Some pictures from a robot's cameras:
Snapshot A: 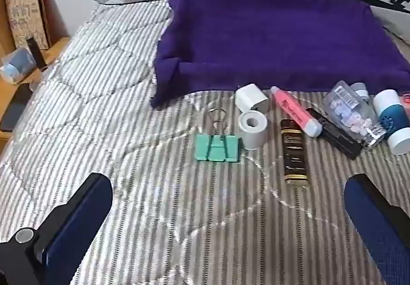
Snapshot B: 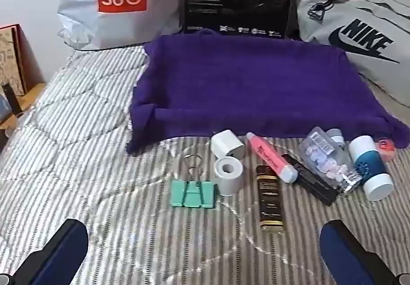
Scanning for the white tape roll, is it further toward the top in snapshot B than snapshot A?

no

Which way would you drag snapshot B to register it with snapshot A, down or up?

up

